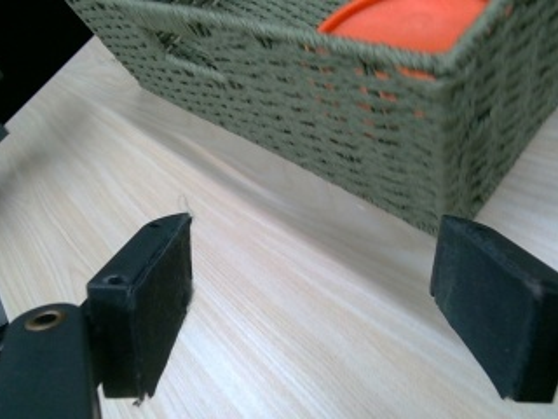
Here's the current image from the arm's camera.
Q: If I'm looking through this camera, how far away is the surface at column 504, row 280 (cm)? Number only.
A: 7.4
Q: Which is the more distant of the surface at column 210, row 28 and the surface at column 255, row 271?
A: surface at column 255, row 271
Q: farther from camera: the surface at column 257, row 377 or the surface at column 86, row 351?
A: surface at column 257, row 377
Q: distance from camera to the surface at column 239, row 65 (cm)? Number only.
A: 20.8
